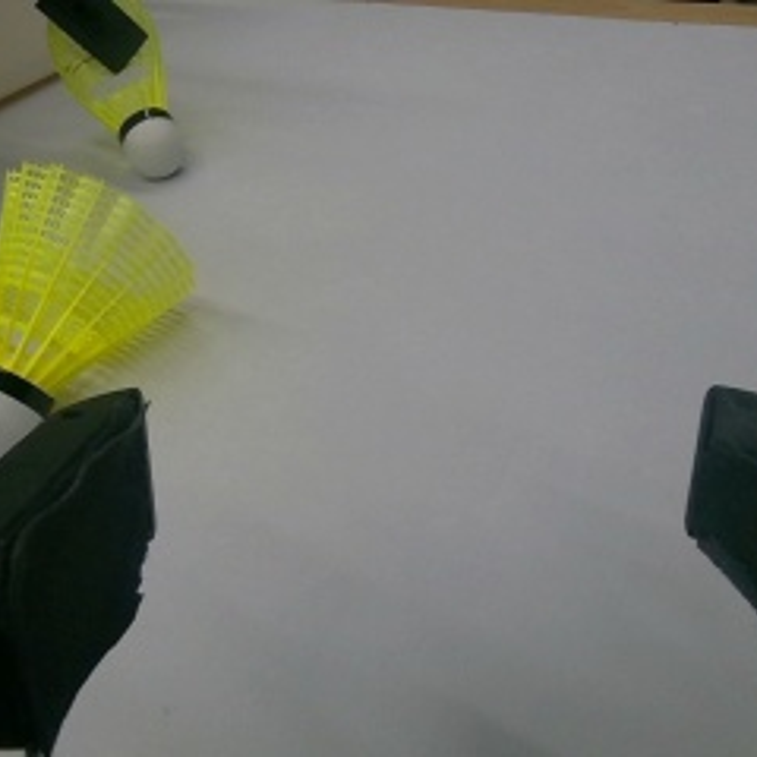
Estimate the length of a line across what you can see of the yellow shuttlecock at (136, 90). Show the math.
Physical span ≈ 3.8 cm
Opposite edges: (86, 107), (166, 80)
Span in pixels = √((166 - 86)² + (107 - 80)²) = 84 px
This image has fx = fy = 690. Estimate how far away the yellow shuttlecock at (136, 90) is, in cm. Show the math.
Depth = focal length × physical span / span in pixels = 690 × 3.8 / 84 = 31.2 cm
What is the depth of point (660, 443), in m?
0.176
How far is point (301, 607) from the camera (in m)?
0.154
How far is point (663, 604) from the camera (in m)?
0.146
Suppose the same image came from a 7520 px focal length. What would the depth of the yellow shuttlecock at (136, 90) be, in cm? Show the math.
Depth = focal length × physical span / span in pixels = 7520 × 3.8 / 84 = 340.2 cm
